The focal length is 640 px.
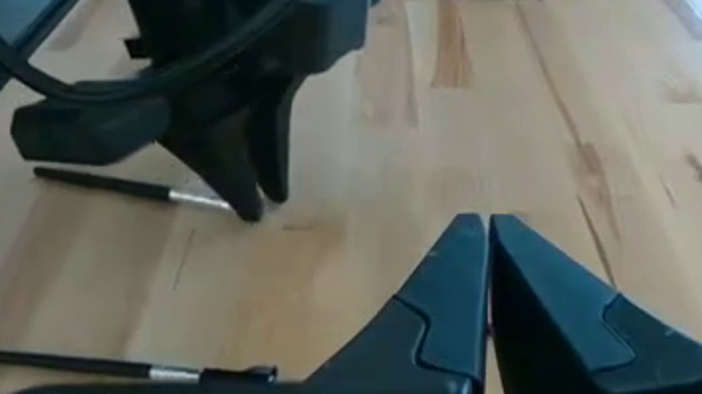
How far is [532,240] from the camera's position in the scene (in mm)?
91

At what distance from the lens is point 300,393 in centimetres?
3.8

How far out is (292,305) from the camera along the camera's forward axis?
1.024ft

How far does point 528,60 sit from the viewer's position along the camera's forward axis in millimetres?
479

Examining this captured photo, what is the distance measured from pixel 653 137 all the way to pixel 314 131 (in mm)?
221

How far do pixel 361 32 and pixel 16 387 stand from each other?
20.4cm

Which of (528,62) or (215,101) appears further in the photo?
(528,62)

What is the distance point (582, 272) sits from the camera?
81mm

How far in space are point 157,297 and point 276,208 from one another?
76 millimetres

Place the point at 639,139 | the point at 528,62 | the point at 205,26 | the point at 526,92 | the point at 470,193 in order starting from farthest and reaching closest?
the point at 528,62 > the point at 526,92 > the point at 639,139 > the point at 470,193 > the point at 205,26

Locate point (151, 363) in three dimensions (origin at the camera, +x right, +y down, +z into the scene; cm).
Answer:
(-8.2, 6.9, 29.1)

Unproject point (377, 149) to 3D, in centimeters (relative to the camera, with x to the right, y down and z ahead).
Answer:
(1.7, -3.0, 39.8)

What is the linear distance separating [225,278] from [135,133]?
0.310 feet

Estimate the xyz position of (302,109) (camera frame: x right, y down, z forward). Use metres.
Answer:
(-0.031, -0.058, 0.431)

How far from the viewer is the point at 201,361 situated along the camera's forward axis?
0.292m

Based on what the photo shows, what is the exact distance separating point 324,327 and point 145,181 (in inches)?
5.73

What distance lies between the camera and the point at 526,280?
0.260ft

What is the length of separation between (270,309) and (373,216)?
7.8cm

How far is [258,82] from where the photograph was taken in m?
0.313

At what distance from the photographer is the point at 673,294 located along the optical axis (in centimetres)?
30.8

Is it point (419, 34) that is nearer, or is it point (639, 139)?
point (639, 139)

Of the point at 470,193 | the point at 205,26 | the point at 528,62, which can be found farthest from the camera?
the point at 528,62

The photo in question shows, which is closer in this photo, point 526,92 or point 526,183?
point 526,183
